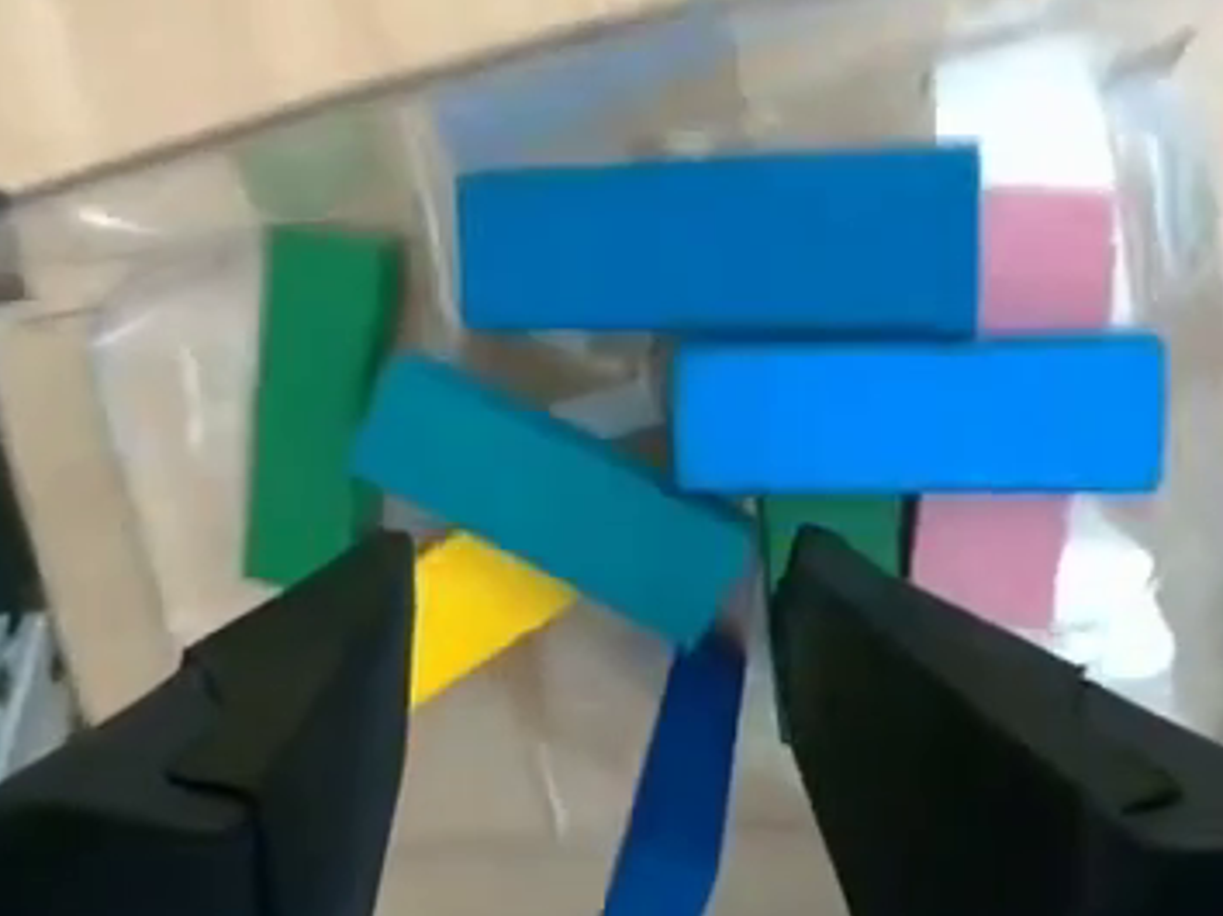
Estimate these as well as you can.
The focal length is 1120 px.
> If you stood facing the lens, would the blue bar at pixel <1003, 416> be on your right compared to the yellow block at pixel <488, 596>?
No
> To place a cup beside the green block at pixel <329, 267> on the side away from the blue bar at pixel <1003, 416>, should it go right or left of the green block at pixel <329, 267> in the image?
Left
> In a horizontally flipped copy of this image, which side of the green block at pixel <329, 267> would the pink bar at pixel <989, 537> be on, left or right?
Left
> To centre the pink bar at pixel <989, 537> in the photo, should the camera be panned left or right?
Right
